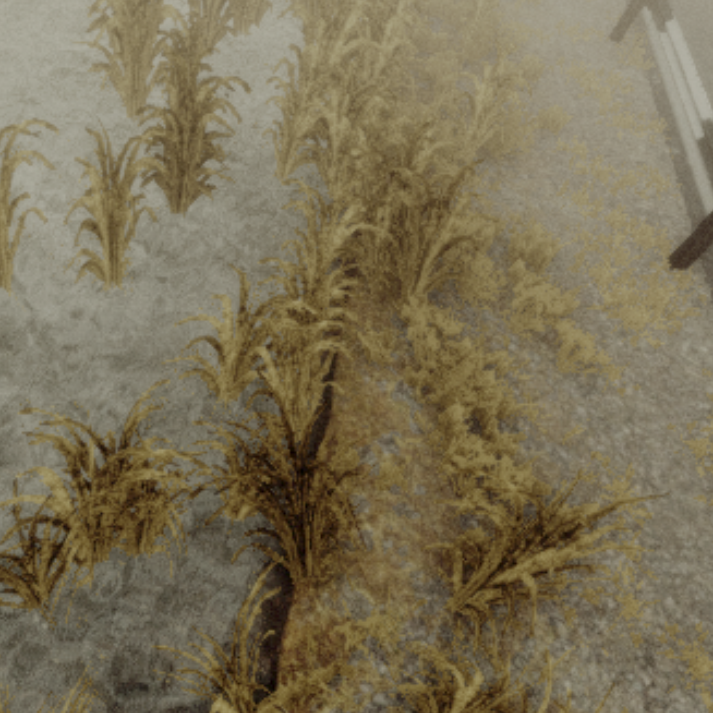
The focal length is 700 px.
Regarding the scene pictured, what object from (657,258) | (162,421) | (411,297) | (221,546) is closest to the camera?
(221,546)

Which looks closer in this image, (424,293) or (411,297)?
(411,297)

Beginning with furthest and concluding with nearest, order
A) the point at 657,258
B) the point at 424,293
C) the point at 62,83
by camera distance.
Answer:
the point at 657,258 → the point at 62,83 → the point at 424,293

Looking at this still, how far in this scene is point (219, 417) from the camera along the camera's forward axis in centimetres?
564

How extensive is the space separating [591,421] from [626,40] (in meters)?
7.54

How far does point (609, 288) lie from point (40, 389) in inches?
221

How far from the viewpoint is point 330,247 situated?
5946 millimetres

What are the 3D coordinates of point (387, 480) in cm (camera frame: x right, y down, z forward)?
(20, 91, 552)

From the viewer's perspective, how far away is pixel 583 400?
21.4 feet

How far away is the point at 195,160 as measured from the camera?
19.4 ft

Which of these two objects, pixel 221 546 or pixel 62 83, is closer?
pixel 221 546

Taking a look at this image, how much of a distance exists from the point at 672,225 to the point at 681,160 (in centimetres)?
134

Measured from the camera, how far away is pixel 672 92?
1012 cm

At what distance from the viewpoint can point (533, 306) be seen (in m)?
6.56

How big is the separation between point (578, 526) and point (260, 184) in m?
4.92

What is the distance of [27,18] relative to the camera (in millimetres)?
7845

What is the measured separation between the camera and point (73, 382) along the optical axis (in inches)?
214

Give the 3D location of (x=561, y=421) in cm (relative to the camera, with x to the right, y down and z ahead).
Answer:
(171, 51, 630)

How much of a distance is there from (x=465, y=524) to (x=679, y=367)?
3.01 meters

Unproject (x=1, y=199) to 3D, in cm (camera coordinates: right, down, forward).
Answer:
(-245, -108, 446)

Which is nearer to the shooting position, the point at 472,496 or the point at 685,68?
the point at 472,496

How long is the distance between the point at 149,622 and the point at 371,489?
5.99 ft

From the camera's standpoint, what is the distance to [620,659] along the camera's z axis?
17.3 feet
